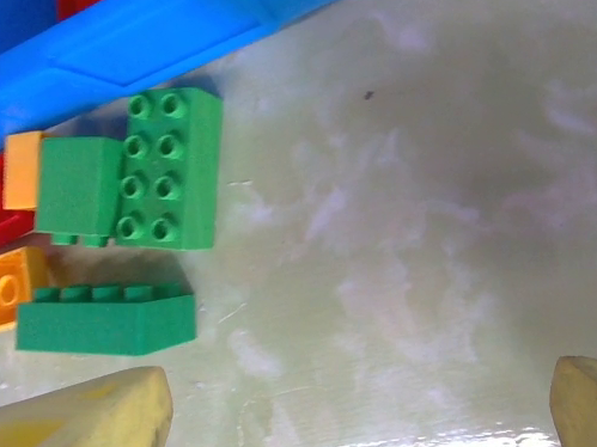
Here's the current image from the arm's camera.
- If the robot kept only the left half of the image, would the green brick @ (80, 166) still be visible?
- Yes
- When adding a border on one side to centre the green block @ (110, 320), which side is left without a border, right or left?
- Right
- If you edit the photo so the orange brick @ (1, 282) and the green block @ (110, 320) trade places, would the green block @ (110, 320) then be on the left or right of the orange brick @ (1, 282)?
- Left
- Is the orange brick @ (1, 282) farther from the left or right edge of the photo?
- Right
